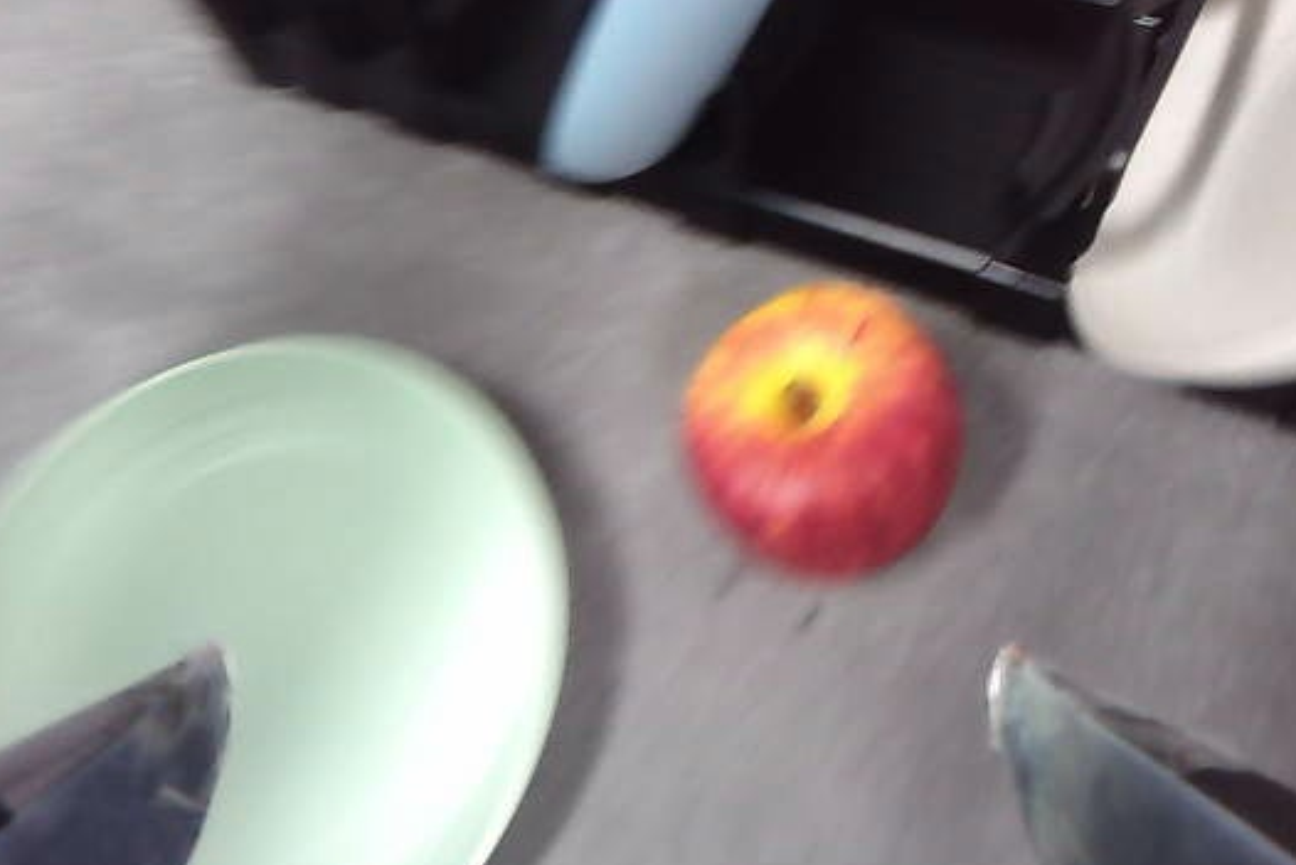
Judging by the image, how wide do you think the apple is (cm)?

6.6

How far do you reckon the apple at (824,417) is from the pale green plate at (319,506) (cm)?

17.5

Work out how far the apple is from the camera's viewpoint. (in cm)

26.5

